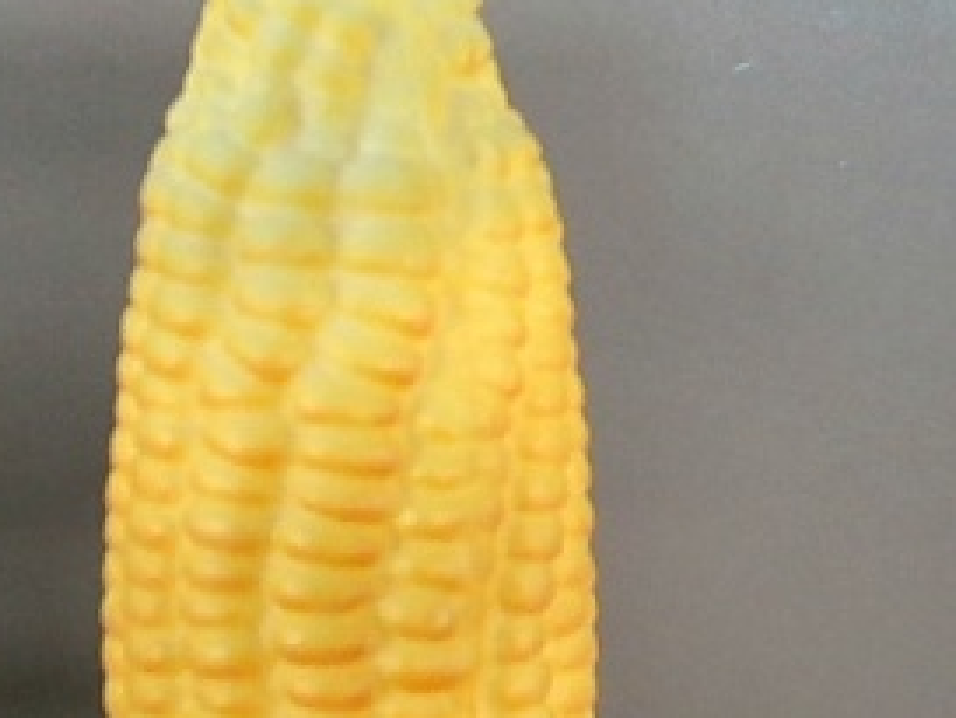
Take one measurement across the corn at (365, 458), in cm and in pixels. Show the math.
Physical span ~ 4.1 cm
Opposite edges: (113, 458), (586, 458)
Apparent span = 586 - 113 = 473 px
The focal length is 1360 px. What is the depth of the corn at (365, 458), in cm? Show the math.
Distance from the camera = focal length * physical span / apparent span = 1360 * 4.1 / 473 = 11.8 cm
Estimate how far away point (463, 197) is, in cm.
10.9
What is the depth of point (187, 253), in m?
0.109
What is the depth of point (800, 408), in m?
0.346
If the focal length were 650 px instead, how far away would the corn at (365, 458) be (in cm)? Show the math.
Distance from the camera = focal length * physical span / apparent span = 650 * 4.1 / 473 = 5.6 cm
